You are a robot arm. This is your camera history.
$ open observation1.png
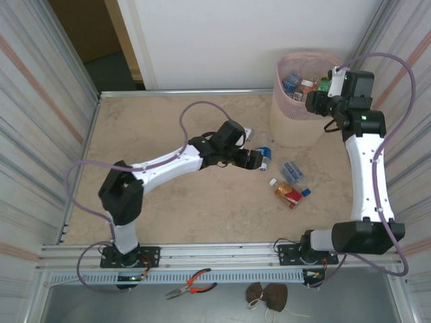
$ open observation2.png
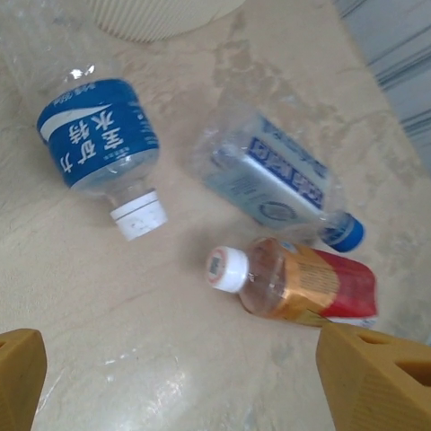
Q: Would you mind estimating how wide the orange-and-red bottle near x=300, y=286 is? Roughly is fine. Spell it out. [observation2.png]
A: fifty-three millimetres
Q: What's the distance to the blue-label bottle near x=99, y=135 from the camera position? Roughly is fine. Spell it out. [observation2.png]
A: one hundred eighty-nine millimetres
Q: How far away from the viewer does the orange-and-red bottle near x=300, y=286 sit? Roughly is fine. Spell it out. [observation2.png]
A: two hundred thirty-six millimetres
